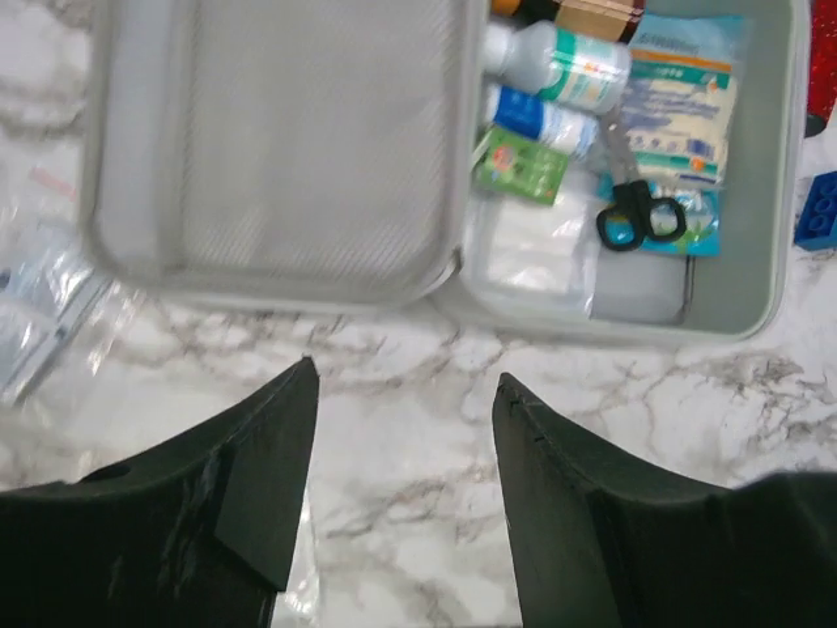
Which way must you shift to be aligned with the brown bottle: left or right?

right

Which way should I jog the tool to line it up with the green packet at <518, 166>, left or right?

right

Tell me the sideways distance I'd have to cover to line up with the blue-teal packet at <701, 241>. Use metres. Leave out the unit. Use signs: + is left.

-0.209

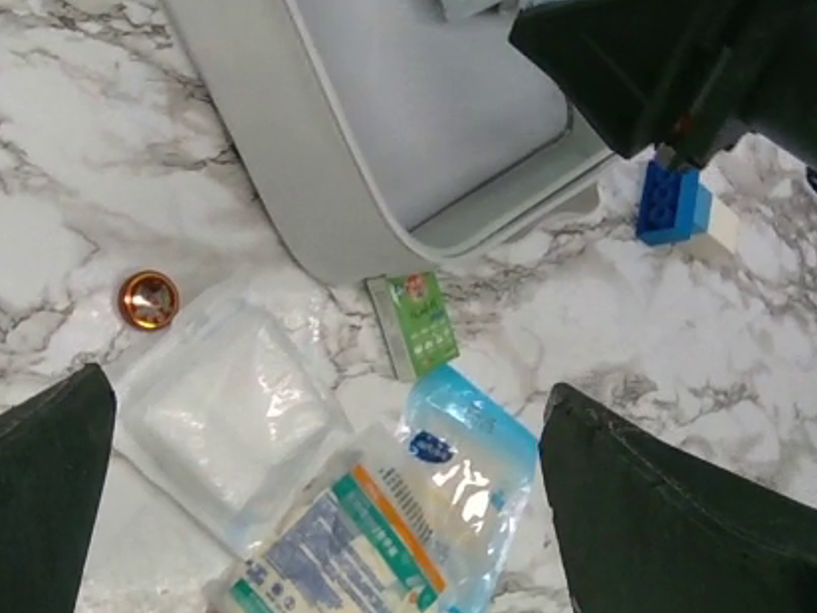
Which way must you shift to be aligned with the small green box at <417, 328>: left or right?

right

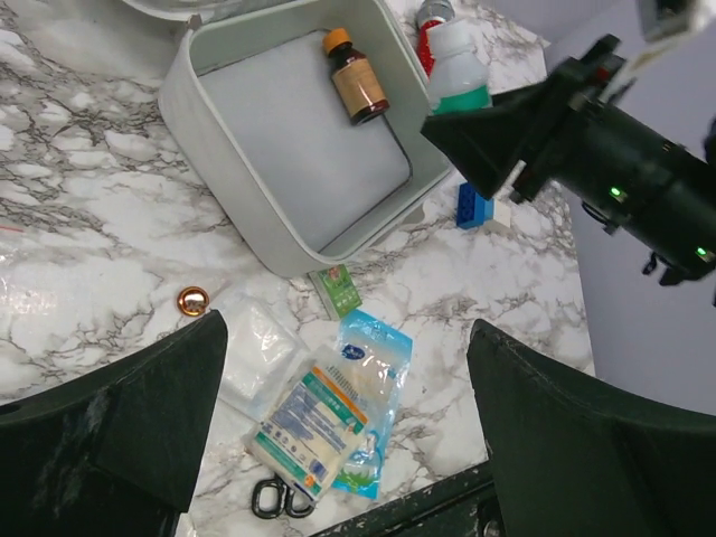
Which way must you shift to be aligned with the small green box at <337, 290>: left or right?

left

